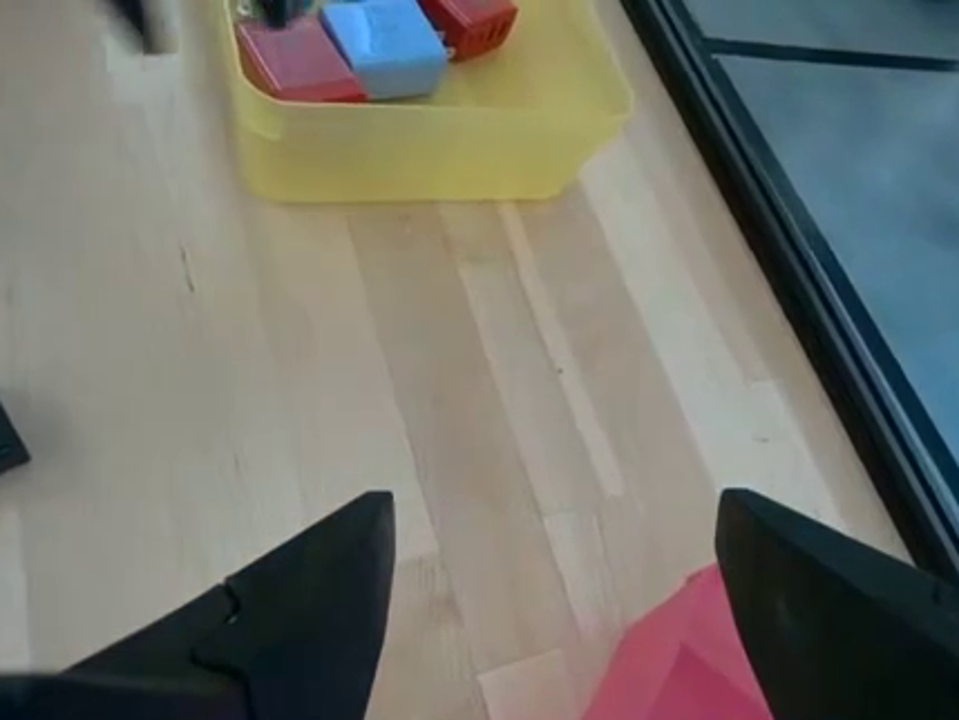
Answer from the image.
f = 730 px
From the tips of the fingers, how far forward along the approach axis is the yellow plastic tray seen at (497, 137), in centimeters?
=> 25.9 cm.
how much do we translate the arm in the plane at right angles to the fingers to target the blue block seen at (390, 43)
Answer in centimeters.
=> Left: 6.6 cm / up: 9.5 cm.
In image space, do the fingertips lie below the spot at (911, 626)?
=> No.
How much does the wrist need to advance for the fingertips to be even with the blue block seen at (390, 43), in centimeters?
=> 31.2 cm.
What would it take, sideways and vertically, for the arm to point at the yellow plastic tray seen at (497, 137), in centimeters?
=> Left: 1.1 cm / up: 5.1 cm.
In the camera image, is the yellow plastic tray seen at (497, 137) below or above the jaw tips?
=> Above.
